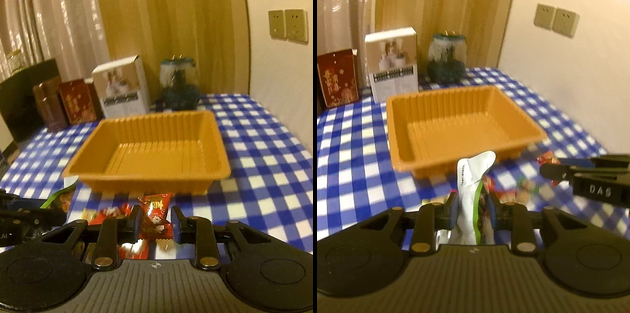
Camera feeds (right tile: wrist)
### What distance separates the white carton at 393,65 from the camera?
I'd say 0.379 metres.

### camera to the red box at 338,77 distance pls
It's 0.337 metres away.

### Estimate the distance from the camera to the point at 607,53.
I'd estimate 0.324 metres.

